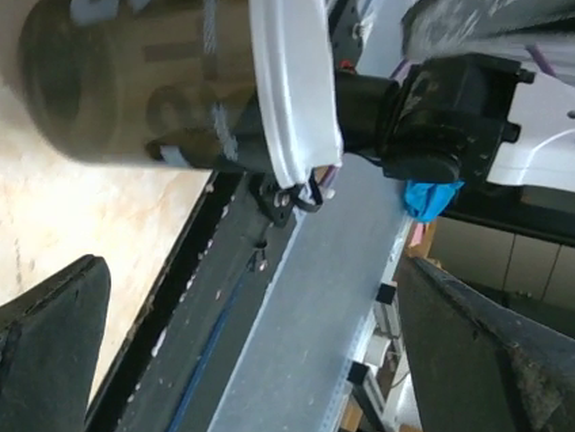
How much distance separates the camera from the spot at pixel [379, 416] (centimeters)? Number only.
102.0
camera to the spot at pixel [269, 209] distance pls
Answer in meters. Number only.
0.435
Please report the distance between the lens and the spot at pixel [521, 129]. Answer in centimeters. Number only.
37.8
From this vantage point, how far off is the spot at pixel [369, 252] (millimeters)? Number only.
780
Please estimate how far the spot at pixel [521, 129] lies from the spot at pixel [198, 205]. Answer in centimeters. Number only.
21.0
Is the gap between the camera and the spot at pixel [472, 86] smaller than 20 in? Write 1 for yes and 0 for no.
1
